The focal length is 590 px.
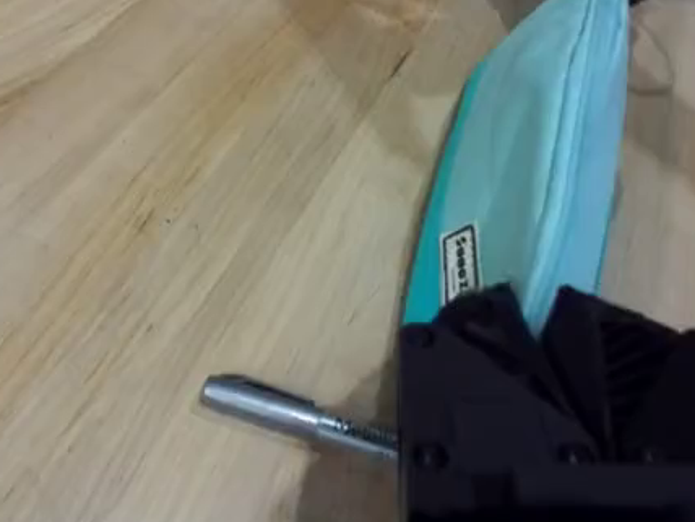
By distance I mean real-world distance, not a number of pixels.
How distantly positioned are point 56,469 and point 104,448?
1.6cm

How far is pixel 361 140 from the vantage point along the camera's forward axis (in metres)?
0.310

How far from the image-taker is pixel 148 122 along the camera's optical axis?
11.28 inches

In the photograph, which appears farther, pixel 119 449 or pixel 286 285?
pixel 286 285

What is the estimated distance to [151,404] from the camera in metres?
0.225

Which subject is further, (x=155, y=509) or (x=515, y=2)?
(x=515, y=2)

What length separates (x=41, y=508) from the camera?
0.662ft

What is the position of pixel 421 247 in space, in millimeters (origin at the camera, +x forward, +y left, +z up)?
(268, -34, 6)

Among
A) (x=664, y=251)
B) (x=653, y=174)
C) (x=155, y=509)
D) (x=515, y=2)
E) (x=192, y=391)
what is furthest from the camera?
(x=515, y=2)

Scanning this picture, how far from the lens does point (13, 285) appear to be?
0.774 feet

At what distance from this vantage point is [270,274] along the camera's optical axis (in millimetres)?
261

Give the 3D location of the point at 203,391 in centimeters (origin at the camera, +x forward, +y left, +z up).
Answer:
(22.1, 5.2, -4.8)

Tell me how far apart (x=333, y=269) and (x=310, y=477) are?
9.0cm

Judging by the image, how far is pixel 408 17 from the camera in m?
0.369

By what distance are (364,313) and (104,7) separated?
21.2 centimetres

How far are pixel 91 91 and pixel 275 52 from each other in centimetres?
9.6

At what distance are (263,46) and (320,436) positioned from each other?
8.44 inches

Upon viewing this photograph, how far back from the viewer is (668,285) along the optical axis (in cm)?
30.7

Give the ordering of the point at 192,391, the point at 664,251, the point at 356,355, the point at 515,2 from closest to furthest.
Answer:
the point at 192,391, the point at 356,355, the point at 664,251, the point at 515,2

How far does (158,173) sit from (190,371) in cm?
9.5

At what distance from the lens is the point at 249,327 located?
0.247 metres

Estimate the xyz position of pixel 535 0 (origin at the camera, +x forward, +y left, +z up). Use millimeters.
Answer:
(411, -133, 185)
